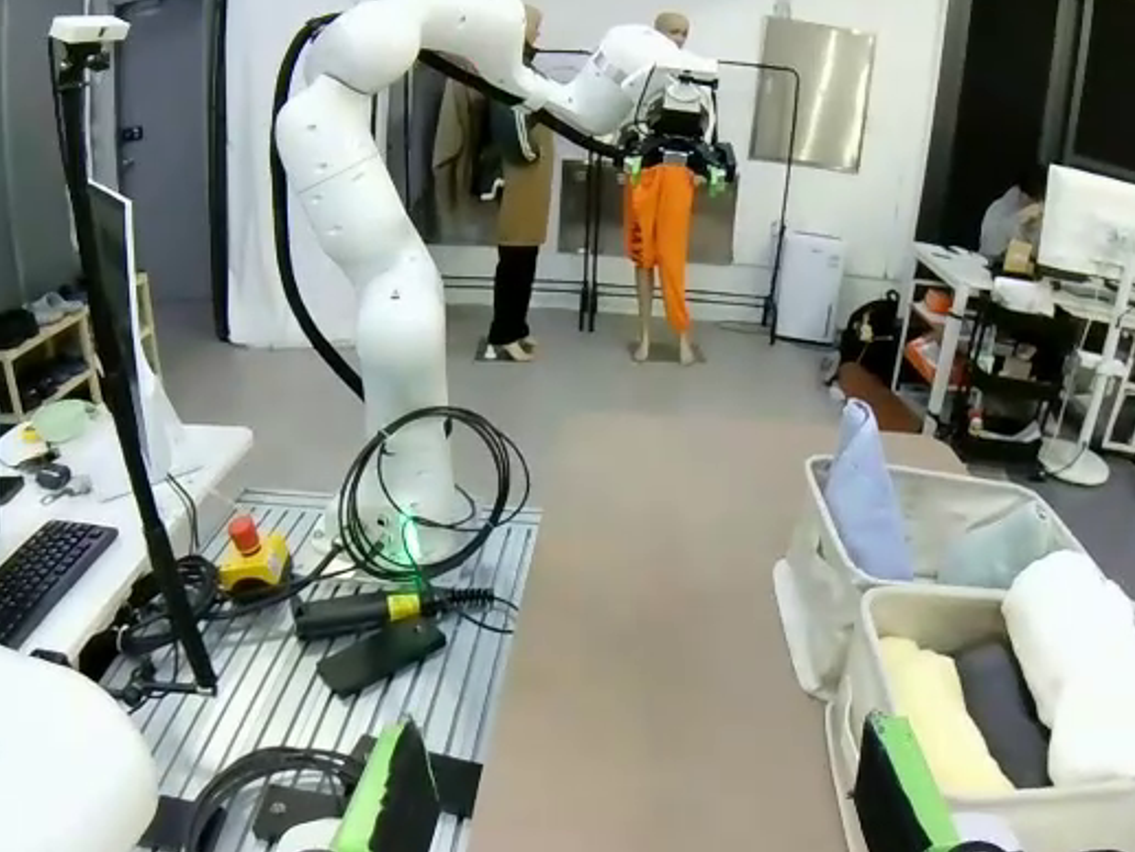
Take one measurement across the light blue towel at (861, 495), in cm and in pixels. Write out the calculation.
Actual size ≈ 6.3 cm
Edge pixels: (828, 505), (892, 487)
Size in pixels = √((892 - 828)² + (505 - 487)²) = 66 px
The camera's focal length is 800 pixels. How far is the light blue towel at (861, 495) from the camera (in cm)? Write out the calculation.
Distance = focal length · actual size / size in pixels = 800 · 6.3 / 66 = 76.4 cm
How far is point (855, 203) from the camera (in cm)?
398.7
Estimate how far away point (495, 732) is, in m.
0.632
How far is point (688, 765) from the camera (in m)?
0.616
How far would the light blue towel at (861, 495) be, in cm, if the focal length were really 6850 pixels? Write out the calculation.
Distance = focal length · actual size / size in pixels = 6850 · 6.3 / 66 = 653.9 cm
